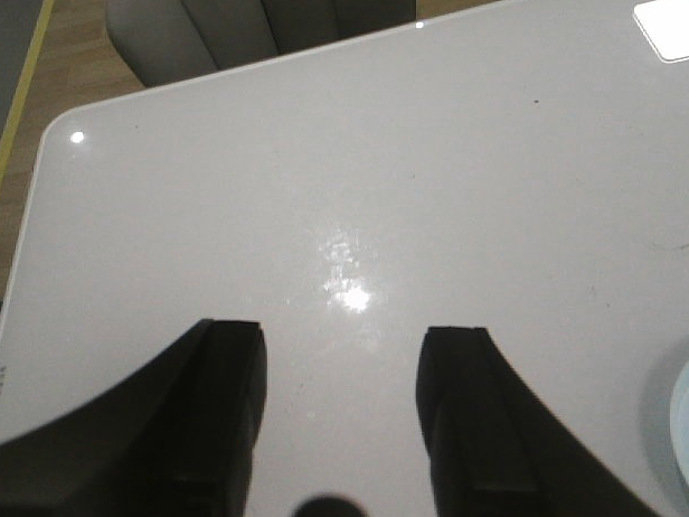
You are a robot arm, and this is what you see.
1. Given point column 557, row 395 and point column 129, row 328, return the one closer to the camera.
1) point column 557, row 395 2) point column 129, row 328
1
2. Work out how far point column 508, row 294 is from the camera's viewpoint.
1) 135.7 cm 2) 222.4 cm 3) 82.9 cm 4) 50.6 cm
4
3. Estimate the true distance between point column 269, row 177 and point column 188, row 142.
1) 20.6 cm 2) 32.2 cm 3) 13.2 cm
3
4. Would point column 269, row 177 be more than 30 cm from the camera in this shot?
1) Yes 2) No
1
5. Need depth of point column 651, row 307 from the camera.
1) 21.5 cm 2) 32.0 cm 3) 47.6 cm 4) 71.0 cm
3
